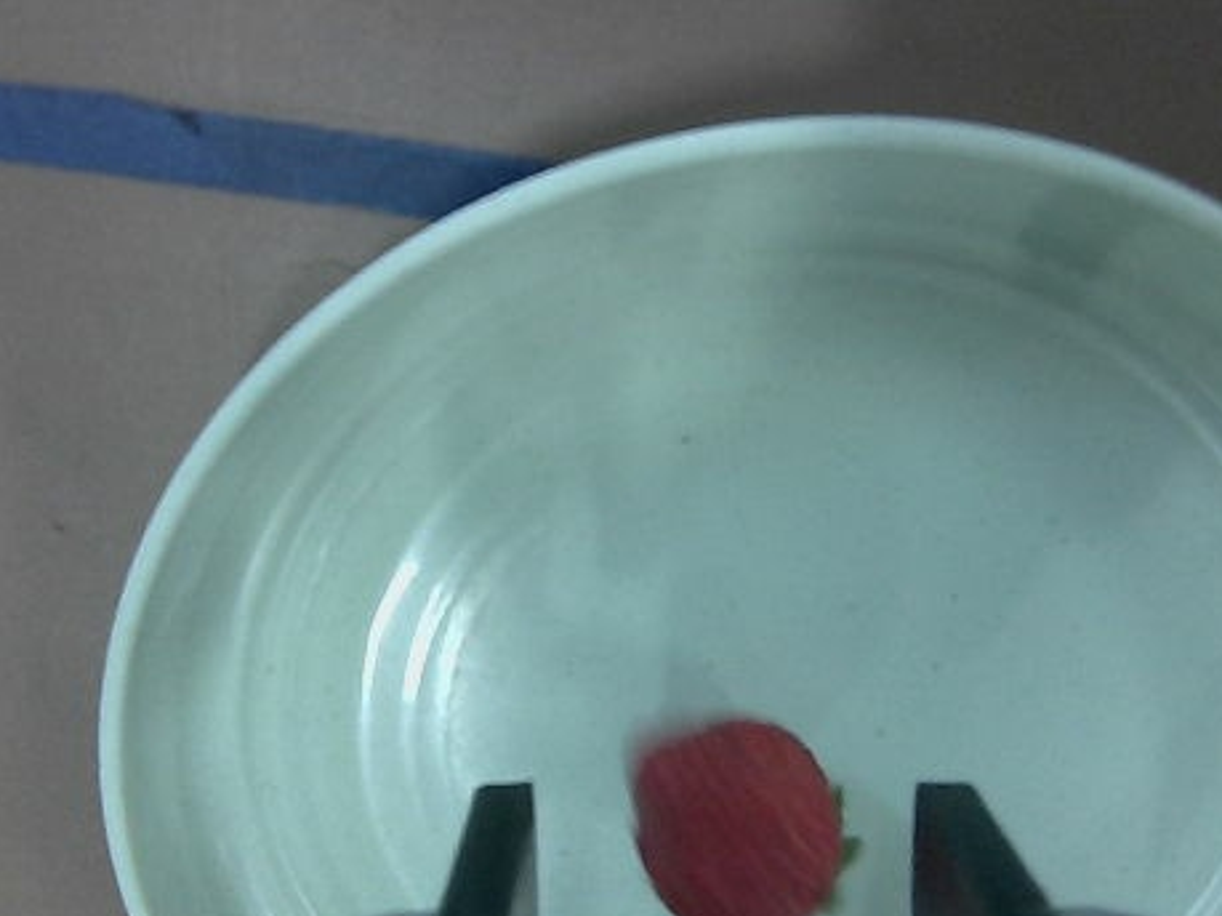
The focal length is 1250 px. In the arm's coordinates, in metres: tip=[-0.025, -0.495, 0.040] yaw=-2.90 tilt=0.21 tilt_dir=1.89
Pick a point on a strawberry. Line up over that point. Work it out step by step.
Strawberry: pixel (738, 810)
Where the gripper would land: (714, 710)
Gap right in the image ≈ 0.004 m
Gap up in the image ≈ -0.016 m
Image right, in the arm's axes = (cos(yaw), sin(yaw)) = (cos(-2.90), sin(-2.90)) = (-0.971, -0.239)
Image up, in the arm's axes = (-sin(yaw), cos(yaw)) = (0.239, -0.971)
Move = gap right * image right + gap up * image up = 0.004 * (-0.971, -0.239) + (-0.016) * (0.239, -0.971) = (-0.008, 0.015) m
Goal = tip + move = (-0.025, -0.495) + (-0.008, 0.015) = (-0.033, -0.480) m
Distance to move = sqrt((-0.008)^2 + 0.015^2) = 0.017 m
Lined up before the move (within 0.02 m)? 0.017 < 0.02, so yes
